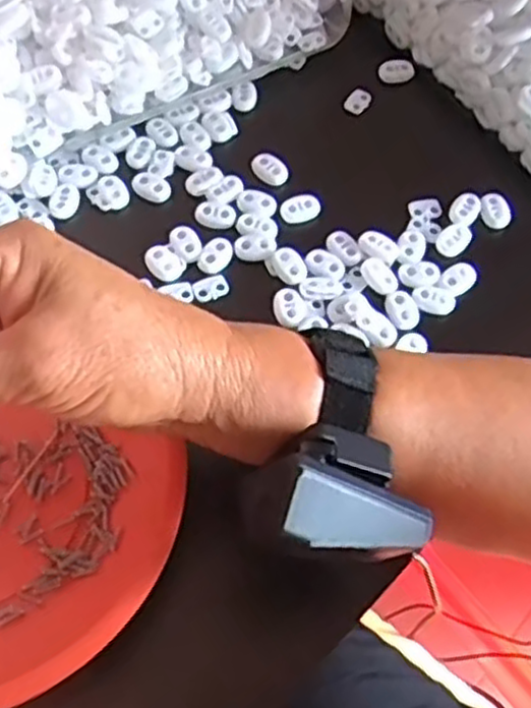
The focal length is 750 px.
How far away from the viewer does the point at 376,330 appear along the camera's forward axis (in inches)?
15.41

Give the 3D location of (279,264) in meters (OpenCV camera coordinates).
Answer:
(0.007, -0.048, 0.406)

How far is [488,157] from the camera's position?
18.48 inches

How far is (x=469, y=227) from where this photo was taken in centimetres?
42.6

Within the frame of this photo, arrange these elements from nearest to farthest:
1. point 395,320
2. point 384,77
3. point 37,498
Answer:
1. point 37,498
2. point 395,320
3. point 384,77

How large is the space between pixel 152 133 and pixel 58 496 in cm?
22.7

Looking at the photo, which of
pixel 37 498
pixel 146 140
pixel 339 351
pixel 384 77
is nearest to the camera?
pixel 339 351

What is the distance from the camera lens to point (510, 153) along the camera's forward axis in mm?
461

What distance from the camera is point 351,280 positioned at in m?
0.411

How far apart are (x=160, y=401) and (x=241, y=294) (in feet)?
0.508

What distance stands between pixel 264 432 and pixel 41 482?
0.124 metres

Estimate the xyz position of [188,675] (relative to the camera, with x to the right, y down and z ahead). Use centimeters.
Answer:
(-3.8, 15.9, 36.4)

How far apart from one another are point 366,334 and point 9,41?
25.6cm

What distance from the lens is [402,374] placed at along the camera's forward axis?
0.961 ft

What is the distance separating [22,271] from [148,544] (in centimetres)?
13.1

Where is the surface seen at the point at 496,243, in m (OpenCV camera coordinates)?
(0.135, -0.064, 0.445)

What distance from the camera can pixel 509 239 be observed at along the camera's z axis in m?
0.440

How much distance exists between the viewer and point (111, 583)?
0.312m

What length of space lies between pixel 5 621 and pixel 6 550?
30mm

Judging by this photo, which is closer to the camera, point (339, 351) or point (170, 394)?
point (170, 394)

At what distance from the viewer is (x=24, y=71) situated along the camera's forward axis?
0.420 meters

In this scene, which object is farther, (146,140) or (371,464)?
(146,140)

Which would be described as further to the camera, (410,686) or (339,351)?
(410,686)
